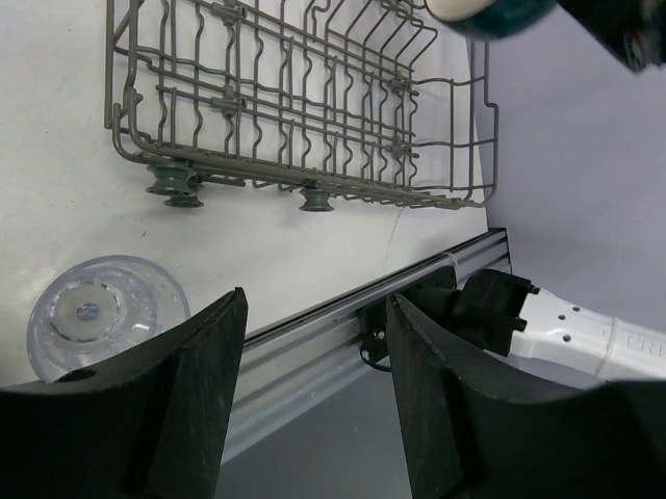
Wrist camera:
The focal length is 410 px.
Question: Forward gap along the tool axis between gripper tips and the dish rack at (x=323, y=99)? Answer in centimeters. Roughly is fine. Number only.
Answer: 33

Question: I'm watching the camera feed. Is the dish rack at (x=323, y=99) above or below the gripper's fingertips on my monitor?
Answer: above

